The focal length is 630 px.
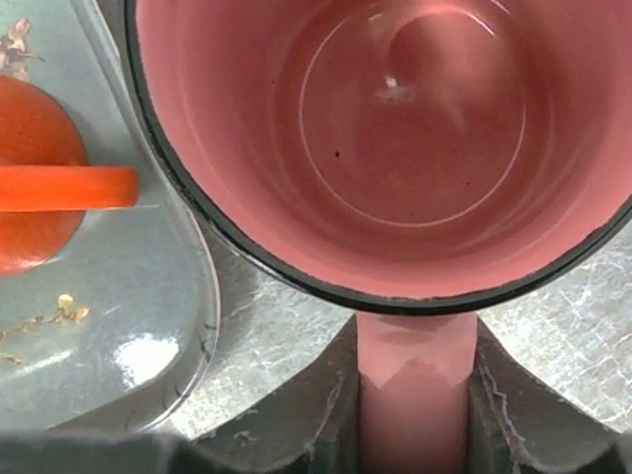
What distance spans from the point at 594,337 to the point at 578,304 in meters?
0.013

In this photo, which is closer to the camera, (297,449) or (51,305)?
(297,449)

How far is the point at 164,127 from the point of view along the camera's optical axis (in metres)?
0.092

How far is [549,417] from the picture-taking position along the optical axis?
0.255 feet

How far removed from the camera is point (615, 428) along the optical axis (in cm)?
20.1

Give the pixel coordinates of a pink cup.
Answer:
(412, 89)

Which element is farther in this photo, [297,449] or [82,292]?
[82,292]

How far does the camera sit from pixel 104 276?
8.59 inches

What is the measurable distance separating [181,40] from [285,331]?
0.430 ft

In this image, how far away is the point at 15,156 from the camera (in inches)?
7.27

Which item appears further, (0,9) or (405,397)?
(0,9)

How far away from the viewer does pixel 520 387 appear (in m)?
0.090

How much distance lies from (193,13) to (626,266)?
16.2 cm

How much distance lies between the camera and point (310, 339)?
8.44 inches

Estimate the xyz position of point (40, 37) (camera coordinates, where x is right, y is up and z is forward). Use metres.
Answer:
(-0.085, 0.063, 0.216)

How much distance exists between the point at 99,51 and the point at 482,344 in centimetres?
16.0

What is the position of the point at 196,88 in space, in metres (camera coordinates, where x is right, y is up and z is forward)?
(-0.018, 0.023, 0.104)

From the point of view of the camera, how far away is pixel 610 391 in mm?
201
